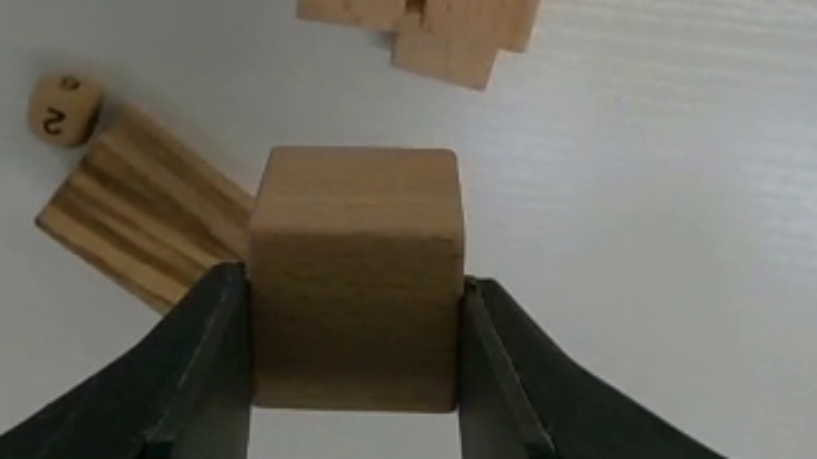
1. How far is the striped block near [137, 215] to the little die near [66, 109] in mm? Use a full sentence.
The vector from the striped block to the little die has a length of 34 mm.
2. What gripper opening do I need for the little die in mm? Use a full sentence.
Width-wise, the little die comes in at 18 mm.
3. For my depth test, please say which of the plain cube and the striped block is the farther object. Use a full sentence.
Depth comparison of the plain cube and the striped block: the farther is the striped block.
